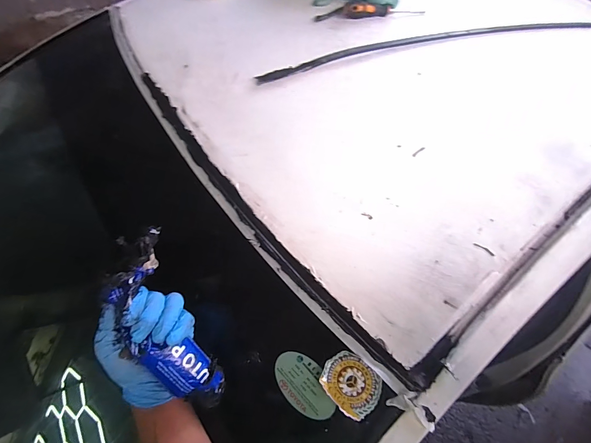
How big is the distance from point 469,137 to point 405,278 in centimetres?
27.8

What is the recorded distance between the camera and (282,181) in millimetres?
486

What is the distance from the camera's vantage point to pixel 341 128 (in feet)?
1.736

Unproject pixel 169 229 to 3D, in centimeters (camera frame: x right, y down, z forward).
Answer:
(-20.0, 1.4, 49.3)

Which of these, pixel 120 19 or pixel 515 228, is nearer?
pixel 515 228

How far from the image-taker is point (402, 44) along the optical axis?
0.661 meters

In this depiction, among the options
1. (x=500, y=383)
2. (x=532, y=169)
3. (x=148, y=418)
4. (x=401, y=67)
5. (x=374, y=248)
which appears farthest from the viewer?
(x=500, y=383)

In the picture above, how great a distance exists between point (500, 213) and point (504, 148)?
125 millimetres

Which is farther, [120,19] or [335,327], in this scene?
[120,19]

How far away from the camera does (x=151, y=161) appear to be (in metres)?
0.523

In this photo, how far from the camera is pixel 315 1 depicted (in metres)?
0.740

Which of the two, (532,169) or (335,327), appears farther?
(532,169)

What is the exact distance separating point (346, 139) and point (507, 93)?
33.8 cm

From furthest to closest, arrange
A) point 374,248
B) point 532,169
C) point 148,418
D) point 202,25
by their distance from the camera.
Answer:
1. point 202,25
2. point 532,169
3. point 374,248
4. point 148,418

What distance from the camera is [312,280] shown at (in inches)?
16.59

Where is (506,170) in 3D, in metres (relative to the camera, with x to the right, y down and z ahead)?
(0.330, -0.079, 0.506)

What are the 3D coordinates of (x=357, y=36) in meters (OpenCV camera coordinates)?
(0.127, -0.381, 0.658)

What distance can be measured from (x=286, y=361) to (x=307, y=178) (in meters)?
0.261

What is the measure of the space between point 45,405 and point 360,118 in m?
1.812

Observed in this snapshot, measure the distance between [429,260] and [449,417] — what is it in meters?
1.543

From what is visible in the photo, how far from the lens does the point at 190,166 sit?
515 mm

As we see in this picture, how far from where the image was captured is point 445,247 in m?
0.441

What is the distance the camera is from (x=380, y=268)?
1.392ft
